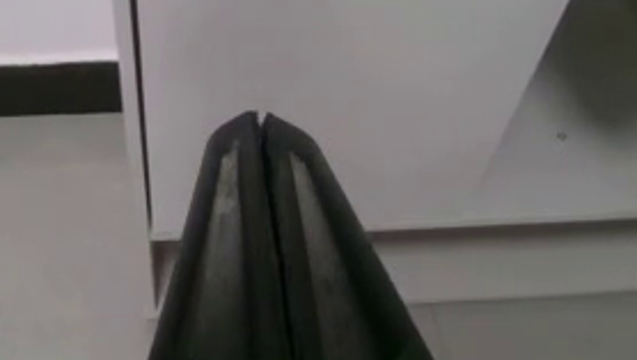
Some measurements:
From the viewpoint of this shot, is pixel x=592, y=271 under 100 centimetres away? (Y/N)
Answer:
Y
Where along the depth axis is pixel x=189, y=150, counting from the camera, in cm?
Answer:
It's 37.9 centimetres away.
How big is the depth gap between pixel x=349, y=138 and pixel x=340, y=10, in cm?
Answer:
7.0 centimetres more distance.
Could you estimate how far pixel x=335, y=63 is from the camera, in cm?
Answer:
Estimated at 35.2 centimetres.
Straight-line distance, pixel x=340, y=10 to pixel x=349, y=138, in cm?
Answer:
My estimate is 8.7 centimetres.
